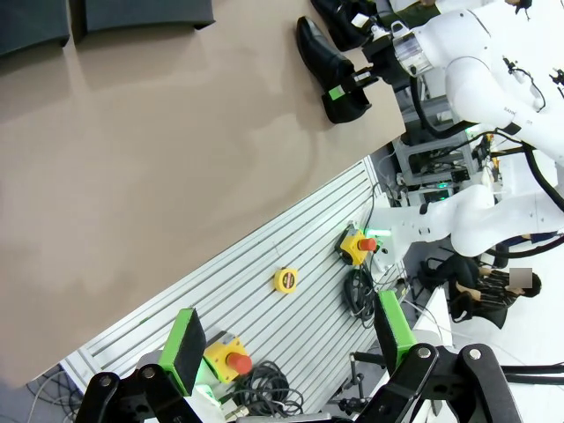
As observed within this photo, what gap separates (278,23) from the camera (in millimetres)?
634

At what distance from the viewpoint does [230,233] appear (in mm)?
519

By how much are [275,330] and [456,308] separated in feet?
8.42

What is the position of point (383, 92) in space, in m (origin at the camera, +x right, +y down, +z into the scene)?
(0.323, -0.391, 0.929)

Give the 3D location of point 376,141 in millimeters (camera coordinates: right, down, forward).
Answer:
(269, -213, 866)

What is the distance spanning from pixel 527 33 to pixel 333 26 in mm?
3023

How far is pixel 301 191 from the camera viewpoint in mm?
639

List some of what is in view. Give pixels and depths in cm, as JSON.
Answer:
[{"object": "yellow tape measure", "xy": [284, 280], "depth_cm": 74.9}]

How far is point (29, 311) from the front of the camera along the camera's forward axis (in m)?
0.30

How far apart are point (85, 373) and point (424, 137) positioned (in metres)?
2.94

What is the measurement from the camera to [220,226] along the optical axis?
1.662 ft

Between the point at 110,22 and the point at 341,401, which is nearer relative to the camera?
the point at 110,22

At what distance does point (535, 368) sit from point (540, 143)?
41.7 cm

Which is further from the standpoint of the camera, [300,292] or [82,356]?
[300,292]

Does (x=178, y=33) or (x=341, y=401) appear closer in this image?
(x=178, y=33)

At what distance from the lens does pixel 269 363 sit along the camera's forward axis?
0.72m

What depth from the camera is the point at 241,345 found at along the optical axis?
1.995 ft

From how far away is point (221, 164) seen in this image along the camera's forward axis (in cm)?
51.7
